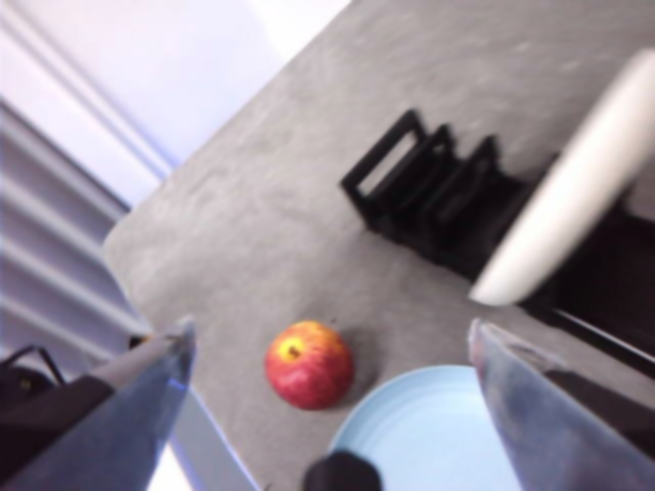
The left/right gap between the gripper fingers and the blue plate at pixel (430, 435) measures seven centimetres to the right.
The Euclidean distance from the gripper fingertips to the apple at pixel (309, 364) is twenty-five centimetres.
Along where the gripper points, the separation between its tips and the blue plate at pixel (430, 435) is seventeen centimetres.
